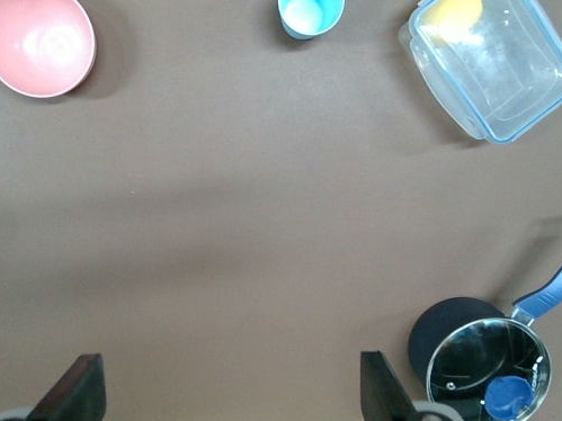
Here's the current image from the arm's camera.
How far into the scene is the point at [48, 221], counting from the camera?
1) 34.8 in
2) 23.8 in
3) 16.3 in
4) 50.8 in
2)

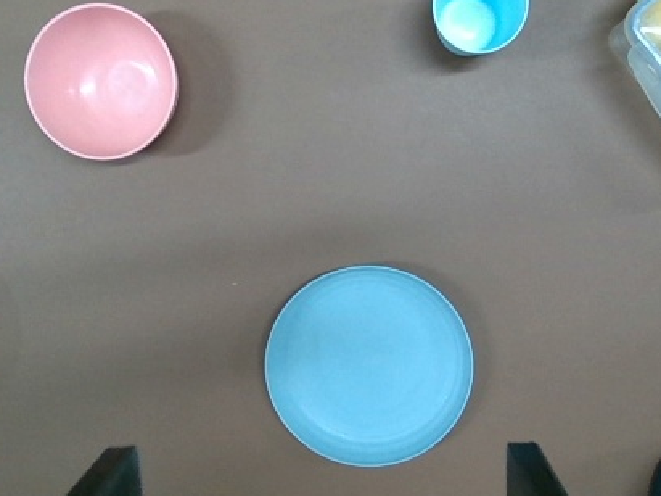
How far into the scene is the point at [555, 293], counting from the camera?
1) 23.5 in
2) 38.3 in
1)

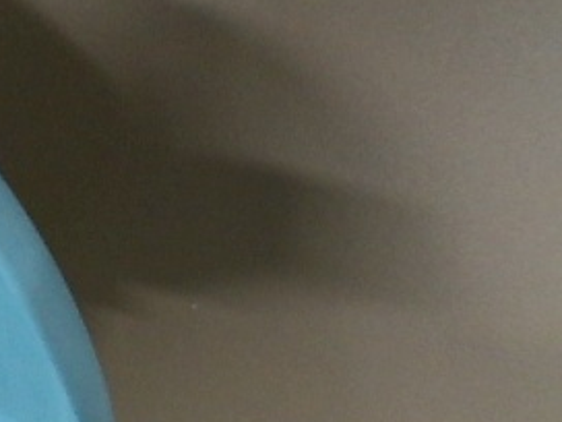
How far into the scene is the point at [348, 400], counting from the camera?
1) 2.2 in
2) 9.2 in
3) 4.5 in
2)

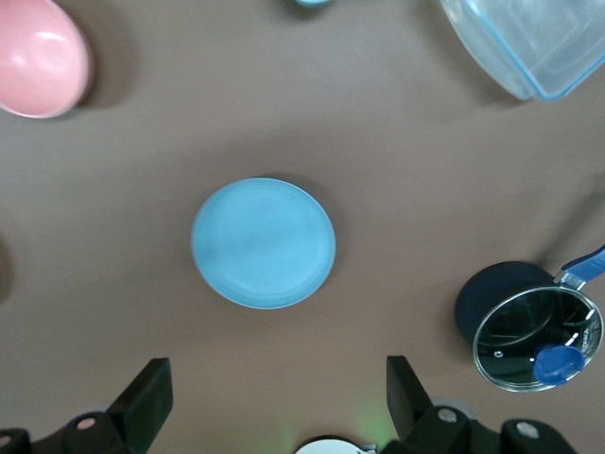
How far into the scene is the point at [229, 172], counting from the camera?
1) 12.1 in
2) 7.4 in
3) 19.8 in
3)

